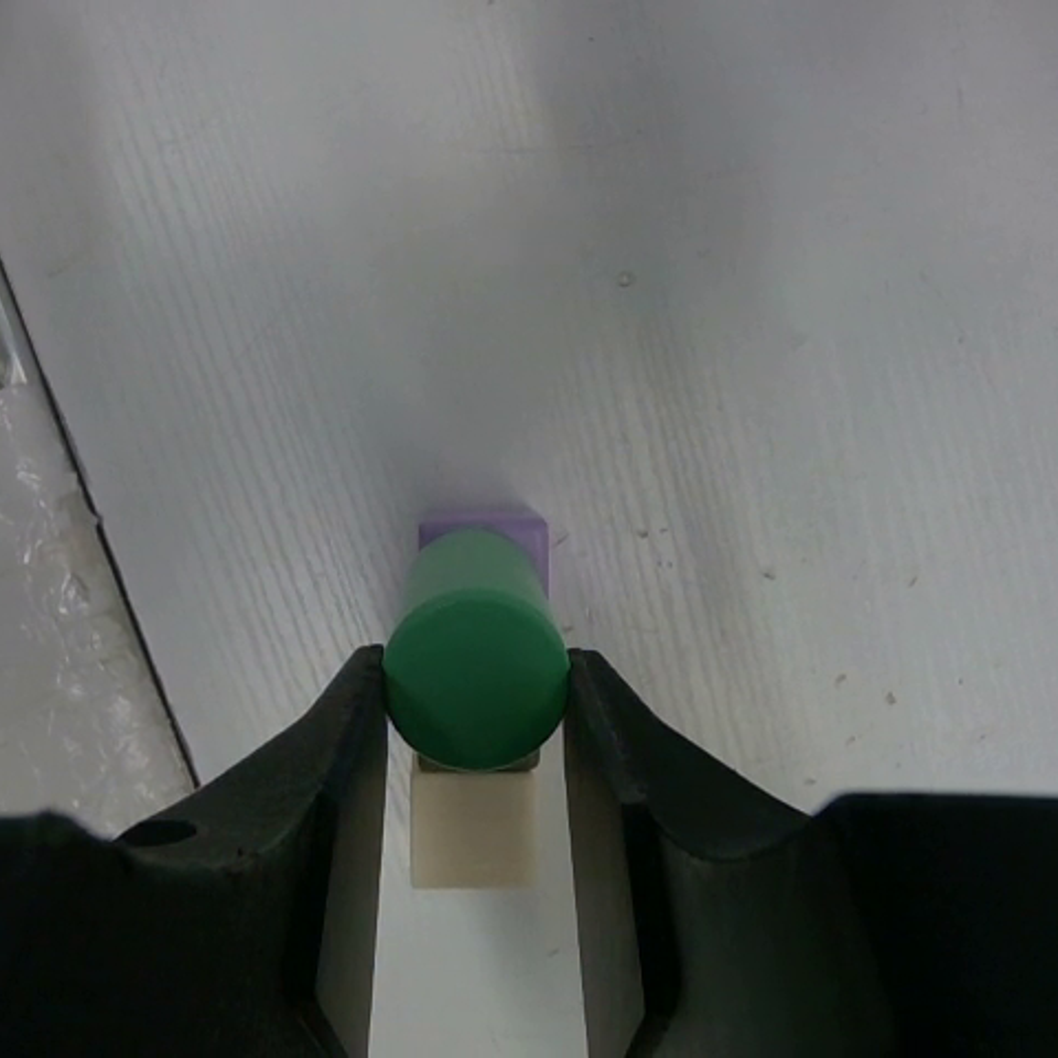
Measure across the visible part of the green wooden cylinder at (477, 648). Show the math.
True size: about 2.8 cm
Edges: (384, 648), (565, 648)
Size in pixels = 565 - 384 = 181 px
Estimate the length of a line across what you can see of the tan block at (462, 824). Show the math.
True size: about 2.8 cm
Edges: (413, 824), (532, 824)
Size in pixels = 532 - 413 = 119 px
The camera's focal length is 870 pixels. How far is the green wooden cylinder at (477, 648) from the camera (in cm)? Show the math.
Depth = focal length * true size / size in pixels = 870 * 2.8 / 181 = 13.5 cm
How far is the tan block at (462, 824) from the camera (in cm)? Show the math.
Depth = focal length * true size / size in pixels = 870 * 2.8 / 119 = 20.5 cm
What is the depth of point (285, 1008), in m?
0.064
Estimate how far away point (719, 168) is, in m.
0.217
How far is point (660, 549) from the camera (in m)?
0.229
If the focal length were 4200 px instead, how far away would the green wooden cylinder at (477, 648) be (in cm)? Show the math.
Depth = focal length * true size / size in pixels = 4200 * 2.8 / 181 = 65.0 cm
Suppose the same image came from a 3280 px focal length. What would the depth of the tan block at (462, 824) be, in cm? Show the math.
Depth = focal length * true size / size in pixels = 3280 * 2.8 / 119 = 77.2 cm
